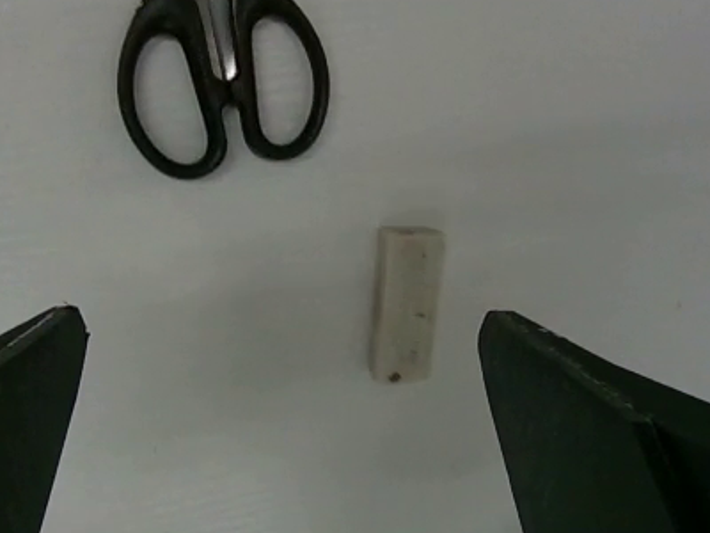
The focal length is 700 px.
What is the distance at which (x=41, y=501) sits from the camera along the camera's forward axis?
0.122 meters

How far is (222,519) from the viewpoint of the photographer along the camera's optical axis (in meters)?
0.252

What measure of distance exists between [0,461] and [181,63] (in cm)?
13.5

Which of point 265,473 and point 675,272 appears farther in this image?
point 675,272

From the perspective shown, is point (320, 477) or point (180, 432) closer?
point (180, 432)

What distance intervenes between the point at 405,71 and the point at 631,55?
0.085m

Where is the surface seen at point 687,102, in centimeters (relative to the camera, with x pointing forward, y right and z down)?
(26.6, 12.1, -6.0)

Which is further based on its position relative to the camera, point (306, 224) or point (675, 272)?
point (675, 272)

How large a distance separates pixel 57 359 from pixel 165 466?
4.76 inches

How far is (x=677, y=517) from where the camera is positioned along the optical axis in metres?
0.079

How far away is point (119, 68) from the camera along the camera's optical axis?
0.194 metres

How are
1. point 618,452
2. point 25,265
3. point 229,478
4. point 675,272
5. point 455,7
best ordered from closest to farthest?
point 618,452, point 25,265, point 455,7, point 229,478, point 675,272

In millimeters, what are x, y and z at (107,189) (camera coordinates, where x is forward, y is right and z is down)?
(207, -76, -24)

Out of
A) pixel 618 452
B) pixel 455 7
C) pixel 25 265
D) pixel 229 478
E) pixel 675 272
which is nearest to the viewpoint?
pixel 618 452

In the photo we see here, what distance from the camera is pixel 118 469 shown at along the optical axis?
0.234 m

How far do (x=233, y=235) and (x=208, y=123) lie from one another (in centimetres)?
3.8

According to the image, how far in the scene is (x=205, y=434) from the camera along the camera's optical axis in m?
0.241

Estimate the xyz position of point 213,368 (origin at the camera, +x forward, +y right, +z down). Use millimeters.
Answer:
(235, -48, 34)

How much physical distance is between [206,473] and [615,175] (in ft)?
0.597

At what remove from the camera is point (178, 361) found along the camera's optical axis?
23.0cm

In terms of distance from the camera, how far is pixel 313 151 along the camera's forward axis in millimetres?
225

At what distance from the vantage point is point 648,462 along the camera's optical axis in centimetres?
8.4

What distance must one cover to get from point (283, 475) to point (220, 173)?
11.2 cm
